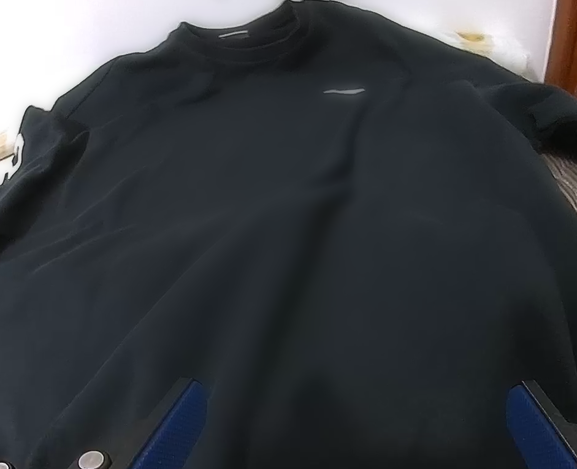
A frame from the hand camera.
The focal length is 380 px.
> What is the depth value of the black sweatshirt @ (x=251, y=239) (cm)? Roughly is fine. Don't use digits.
twenty centimetres
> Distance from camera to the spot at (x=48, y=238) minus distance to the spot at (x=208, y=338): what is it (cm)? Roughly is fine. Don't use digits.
eleven centimetres
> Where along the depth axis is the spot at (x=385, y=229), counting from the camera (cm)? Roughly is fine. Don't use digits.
twenty centimetres
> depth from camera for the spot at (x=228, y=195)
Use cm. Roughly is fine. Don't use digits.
twenty-six centimetres
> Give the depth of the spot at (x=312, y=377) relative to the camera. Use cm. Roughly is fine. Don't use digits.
fifteen centimetres
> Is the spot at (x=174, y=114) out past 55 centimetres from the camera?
no
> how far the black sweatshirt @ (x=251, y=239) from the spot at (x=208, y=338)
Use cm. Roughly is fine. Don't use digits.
six centimetres
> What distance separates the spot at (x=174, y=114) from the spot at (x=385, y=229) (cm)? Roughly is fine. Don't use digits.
thirty centimetres
